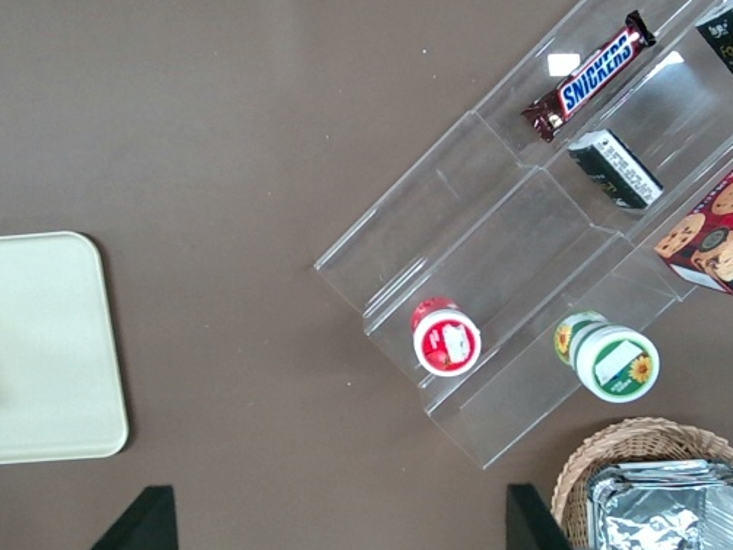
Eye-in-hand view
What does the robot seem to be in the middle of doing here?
Sorting or picking up snacks
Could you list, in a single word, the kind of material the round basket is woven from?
Wicker
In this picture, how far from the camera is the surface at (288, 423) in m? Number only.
0.63
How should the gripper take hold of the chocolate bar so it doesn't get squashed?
Gently, across its narrow sides
